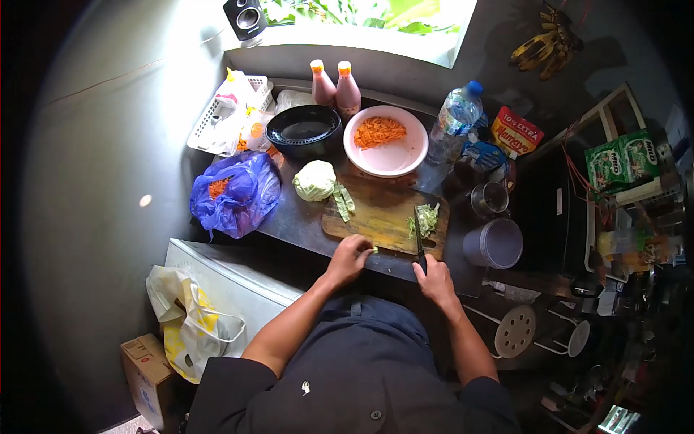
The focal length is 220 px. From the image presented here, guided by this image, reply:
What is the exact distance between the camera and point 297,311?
409mm

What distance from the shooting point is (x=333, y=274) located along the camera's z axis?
48.2 centimetres

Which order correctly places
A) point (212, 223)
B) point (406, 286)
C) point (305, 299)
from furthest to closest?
1. point (406, 286)
2. point (212, 223)
3. point (305, 299)

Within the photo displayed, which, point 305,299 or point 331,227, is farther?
point 331,227

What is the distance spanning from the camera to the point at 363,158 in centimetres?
63.2

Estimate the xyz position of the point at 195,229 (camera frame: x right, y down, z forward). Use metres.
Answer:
(-0.673, 0.037, 0.719)

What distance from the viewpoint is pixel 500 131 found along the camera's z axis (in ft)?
1.50

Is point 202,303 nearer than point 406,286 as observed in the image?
Yes

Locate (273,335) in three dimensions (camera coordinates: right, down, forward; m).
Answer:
(-0.161, 0.214, 0.348)

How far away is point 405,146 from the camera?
25.52 inches

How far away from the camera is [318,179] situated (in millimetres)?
568

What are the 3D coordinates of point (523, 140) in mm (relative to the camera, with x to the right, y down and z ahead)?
(430, -210, 440)

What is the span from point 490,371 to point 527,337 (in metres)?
0.91

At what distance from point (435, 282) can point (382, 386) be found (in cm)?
30.1

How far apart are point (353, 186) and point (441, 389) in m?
0.54

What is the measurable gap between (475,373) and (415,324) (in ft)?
0.66

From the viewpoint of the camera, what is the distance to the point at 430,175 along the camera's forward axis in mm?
813

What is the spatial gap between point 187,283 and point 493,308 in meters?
1.86

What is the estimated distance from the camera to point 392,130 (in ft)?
2.05

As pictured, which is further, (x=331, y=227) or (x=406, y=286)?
(x=406, y=286)

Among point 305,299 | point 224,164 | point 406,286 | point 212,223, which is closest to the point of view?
point 305,299

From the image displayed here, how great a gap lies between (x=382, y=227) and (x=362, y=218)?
59 mm

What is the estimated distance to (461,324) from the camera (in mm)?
414
